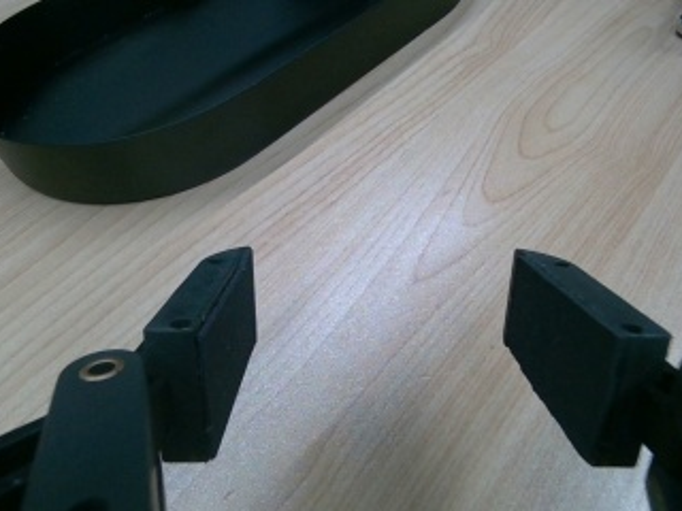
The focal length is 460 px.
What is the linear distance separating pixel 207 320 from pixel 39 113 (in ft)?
0.704

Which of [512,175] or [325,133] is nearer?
[512,175]

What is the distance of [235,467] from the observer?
12.2 centimetres

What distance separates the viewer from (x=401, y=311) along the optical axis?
0.483ft

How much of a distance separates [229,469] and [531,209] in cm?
13.2

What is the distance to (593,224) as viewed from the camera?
163 mm

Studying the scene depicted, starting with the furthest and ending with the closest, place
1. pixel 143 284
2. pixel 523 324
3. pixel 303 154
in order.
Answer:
1. pixel 303 154
2. pixel 143 284
3. pixel 523 324

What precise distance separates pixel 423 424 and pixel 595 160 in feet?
0.418

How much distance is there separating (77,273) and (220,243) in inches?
2.07

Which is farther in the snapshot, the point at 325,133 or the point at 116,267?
the point at 325,133

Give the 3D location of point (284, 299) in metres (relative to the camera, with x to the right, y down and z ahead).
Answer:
(-0.019, 0.014, 0.153)

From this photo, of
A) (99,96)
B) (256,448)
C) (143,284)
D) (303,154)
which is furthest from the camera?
(99,96)

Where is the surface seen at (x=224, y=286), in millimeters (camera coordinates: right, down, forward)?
(-22, 6, 86)

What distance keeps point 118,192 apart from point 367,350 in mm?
117

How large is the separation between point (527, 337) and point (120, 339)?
0.123 m

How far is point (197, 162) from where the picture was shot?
0.182 meters

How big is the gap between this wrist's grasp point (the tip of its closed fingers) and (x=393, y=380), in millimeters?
36

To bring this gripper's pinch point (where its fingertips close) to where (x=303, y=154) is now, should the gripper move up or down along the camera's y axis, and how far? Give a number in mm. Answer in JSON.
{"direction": "up", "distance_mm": 51}

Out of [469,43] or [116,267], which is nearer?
[116,267]

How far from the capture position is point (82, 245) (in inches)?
6.87

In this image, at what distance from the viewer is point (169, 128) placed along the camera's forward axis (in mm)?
168

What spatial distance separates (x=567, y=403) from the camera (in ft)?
0.257

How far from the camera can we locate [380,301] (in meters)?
0.150

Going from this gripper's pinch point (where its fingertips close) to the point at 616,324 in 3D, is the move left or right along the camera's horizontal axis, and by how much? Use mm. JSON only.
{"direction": "right", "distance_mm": 32}

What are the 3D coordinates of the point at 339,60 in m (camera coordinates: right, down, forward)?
(-0.001, -0.089, 0.211)

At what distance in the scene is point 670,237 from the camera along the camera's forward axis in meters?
0.157

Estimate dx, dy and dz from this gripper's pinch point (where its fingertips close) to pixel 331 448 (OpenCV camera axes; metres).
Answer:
(-0.011, 0.044, 0.010)
